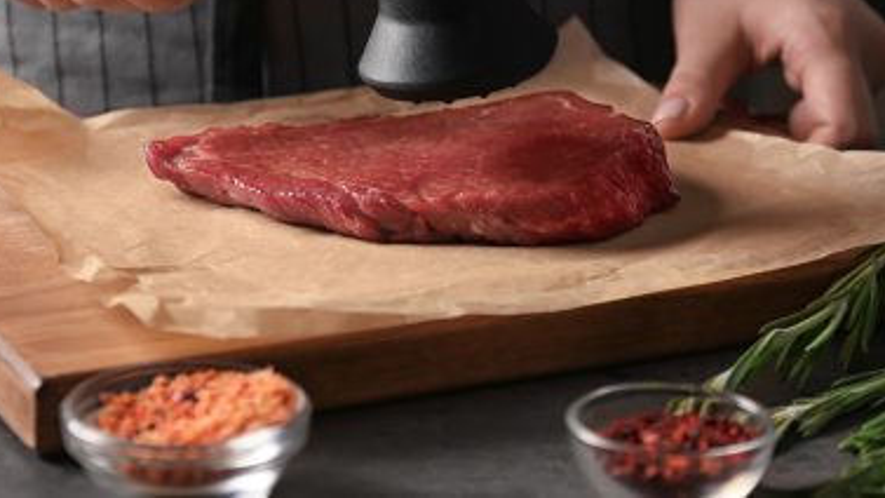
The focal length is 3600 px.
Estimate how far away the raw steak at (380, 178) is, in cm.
111.3
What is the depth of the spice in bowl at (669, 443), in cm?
92.0
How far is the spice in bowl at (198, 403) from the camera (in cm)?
92.8
